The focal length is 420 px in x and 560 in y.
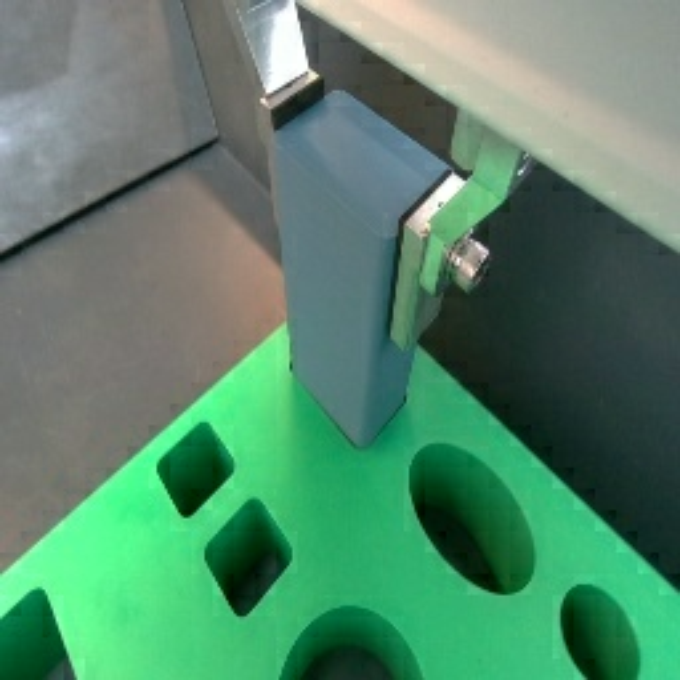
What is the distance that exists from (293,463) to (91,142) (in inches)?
11.86

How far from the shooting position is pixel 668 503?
0.623 ft

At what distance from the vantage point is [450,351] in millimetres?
260

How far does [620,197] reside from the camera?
2.61 inches

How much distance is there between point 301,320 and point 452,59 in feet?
0.339

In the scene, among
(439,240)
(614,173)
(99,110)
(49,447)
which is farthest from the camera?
(99,110)

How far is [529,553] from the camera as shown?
0.547 ft

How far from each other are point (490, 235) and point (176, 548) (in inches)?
7.53

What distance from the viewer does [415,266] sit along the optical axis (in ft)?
0.378

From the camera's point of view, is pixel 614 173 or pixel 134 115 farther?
pixel 134 115

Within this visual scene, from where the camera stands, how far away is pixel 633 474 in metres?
0.198

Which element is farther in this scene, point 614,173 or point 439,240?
point 439,240

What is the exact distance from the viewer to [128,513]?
17.1 cm

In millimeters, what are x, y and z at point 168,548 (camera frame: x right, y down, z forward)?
(-65, 62, 164)

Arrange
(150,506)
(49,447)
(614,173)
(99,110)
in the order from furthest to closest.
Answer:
(99,110)
(49,447)
(150,506)
(614,173)

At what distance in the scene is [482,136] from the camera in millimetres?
93

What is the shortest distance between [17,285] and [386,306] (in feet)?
1.012

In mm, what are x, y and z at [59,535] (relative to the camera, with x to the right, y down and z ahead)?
(-111, 60, 167)

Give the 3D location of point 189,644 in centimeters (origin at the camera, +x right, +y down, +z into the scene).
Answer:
(-5.1, 8.2, 14.8)

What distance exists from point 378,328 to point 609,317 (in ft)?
0.415

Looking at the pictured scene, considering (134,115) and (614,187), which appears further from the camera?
(134,115)

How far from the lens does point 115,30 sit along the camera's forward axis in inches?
14.20

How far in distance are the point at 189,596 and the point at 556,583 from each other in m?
0.140
